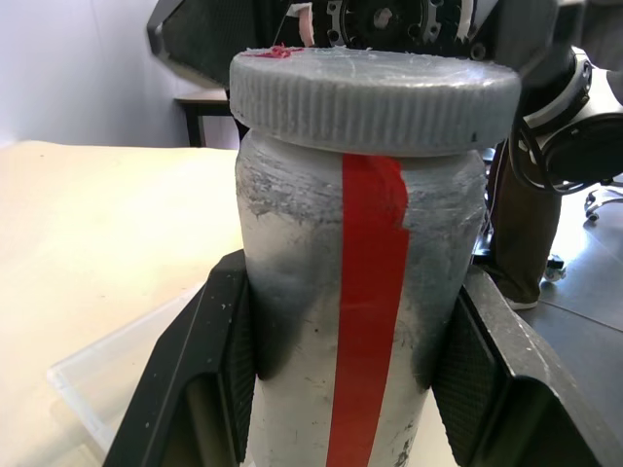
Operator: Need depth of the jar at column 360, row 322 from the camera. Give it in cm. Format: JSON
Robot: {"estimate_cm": 6.5}
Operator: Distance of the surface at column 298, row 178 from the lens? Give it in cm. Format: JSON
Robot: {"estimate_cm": 5.9}
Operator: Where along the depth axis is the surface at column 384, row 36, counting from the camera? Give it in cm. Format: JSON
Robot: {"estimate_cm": 11.6}
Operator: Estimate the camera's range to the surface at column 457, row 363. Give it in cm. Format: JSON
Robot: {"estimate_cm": 7.1}
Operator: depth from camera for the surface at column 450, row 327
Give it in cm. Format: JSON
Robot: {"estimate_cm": 7.4}
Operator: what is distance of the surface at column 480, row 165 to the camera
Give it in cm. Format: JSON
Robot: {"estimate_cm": 6.3}
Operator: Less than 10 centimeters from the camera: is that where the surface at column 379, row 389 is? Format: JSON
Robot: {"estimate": true}
